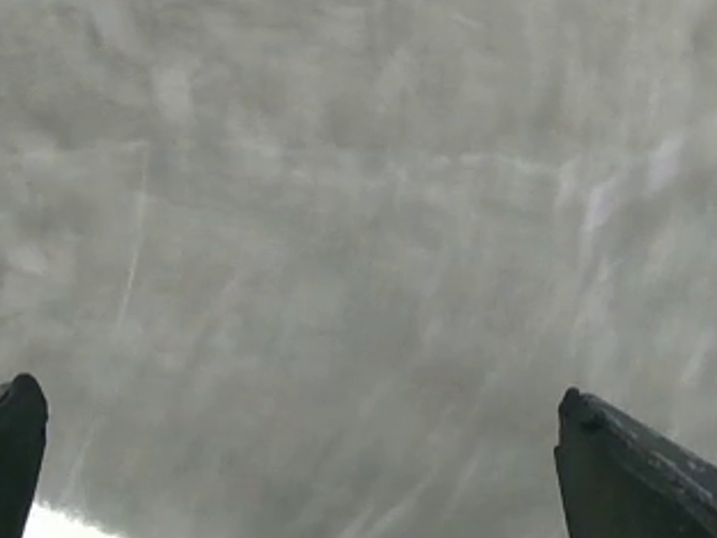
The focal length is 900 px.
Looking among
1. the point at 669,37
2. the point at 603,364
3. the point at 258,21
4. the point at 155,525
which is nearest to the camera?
the point at 155,525

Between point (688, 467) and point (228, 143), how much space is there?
24.5 centimetres

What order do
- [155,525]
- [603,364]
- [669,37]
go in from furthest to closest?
[669,37], [603,364], [155,525]

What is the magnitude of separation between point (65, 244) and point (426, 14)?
174mm

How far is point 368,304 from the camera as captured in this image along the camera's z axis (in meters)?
0.315

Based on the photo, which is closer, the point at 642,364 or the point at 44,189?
the point at 44,189

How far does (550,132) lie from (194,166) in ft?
0.467

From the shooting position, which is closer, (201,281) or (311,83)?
(201,281)

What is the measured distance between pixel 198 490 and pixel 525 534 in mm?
108

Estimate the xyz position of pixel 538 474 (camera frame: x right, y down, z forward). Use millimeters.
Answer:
(61, 70, 305)

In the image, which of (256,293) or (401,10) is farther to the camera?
(401,10)

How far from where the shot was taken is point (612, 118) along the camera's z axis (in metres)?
0.373

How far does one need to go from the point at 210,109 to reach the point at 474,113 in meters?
0.103

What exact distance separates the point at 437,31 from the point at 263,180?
0.337 feet

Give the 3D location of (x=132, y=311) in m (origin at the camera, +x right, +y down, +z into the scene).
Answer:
(-0.075, 0.014, 0.294)

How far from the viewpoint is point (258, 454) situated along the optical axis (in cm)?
28.6

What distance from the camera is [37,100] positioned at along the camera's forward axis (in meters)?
0.317

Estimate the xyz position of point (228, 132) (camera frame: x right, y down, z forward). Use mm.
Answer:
(-48, -50, 329)

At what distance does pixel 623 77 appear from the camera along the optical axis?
1.256ft

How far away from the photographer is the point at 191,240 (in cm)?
30.9

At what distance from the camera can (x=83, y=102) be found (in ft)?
1.051

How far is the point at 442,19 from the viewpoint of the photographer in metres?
0.373

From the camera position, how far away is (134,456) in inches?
10.87
